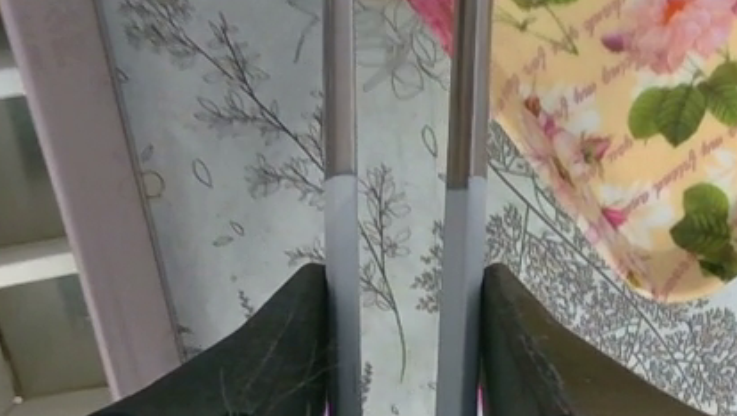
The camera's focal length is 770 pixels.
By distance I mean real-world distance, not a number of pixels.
<question>How distant is the point at 262,253 from the point at 727,43?</question>
<answer>Just about 143 millimetres.</answer>
<question>How distant is the point at 481,370 from the point at 470,335?</question>
<answer>Just about 6 millimetres.</answer>
<question>How distant is the point at 668,214 from the point at 559,176?</question>
<answer>Just about 42 millimetres.</answer>
<question>Is the point at 622,91 or the point at 481,370 the nearer one?</question>
<answer>The point at 481,370, by the look of it.</answer>
